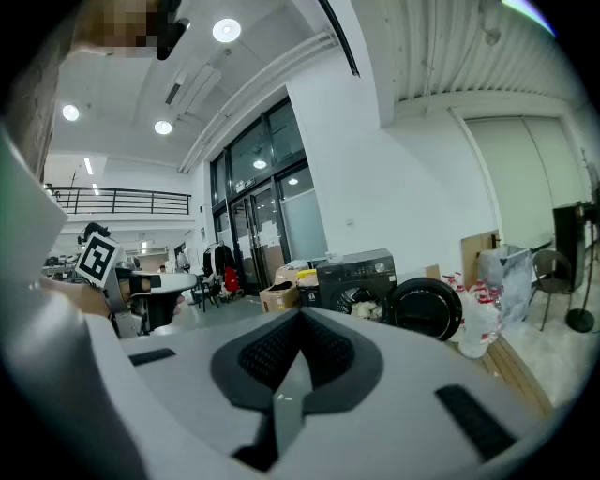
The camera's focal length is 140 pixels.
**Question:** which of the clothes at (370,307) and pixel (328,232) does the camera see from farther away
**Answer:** pixel (328,232)

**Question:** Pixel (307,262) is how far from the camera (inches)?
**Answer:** 98.7 in

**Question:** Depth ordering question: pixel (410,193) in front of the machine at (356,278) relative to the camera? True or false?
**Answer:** false

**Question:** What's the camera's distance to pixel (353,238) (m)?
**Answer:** 1.819 m

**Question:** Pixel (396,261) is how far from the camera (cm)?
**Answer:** 155.2 cm

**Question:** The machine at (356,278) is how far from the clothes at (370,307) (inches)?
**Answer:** 14.0 in

